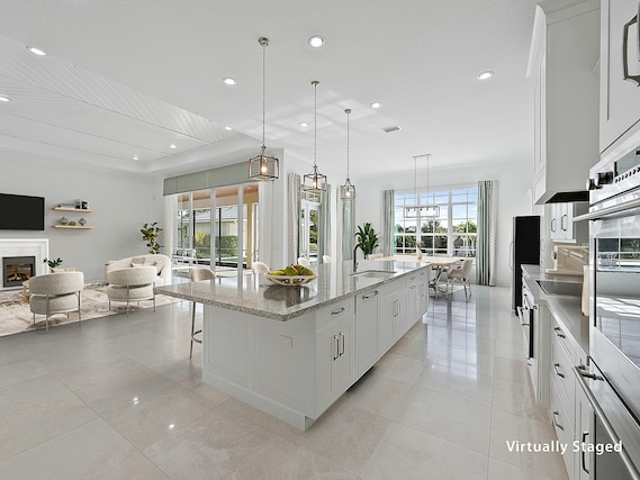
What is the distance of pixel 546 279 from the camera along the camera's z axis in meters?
2.98

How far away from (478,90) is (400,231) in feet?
18.3

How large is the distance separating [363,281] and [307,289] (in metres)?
0.64

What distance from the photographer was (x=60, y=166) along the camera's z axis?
729 centimetres

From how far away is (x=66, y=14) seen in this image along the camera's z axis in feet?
7.59

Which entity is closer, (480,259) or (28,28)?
(28,28)

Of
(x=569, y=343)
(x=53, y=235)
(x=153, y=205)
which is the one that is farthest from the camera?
(x=153, y=205)

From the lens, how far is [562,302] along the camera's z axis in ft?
6.73

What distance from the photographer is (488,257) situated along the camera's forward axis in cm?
773

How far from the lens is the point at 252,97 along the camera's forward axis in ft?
12.7

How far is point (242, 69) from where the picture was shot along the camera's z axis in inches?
126

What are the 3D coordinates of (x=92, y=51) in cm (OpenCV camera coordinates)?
(-218, -180, 279)

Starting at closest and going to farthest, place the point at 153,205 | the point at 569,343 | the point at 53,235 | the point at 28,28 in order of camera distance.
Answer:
the point at 569,343 → the point at 28,28 → the point at 53,235 → the point at 153,205

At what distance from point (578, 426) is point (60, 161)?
9.71 m

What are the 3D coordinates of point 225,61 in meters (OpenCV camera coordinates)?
(-0.97, -1.82, 3.04)

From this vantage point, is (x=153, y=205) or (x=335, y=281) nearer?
(x=335, y=281)

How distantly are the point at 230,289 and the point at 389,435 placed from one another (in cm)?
148

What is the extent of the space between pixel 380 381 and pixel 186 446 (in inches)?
63.5

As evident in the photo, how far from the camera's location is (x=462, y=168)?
8056 millimetres

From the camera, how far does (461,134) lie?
541 cm

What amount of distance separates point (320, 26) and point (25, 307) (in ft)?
21.3

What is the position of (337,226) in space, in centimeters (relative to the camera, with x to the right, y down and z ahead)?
(51, -39, 890)

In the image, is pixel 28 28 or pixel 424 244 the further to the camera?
pixel 424 244
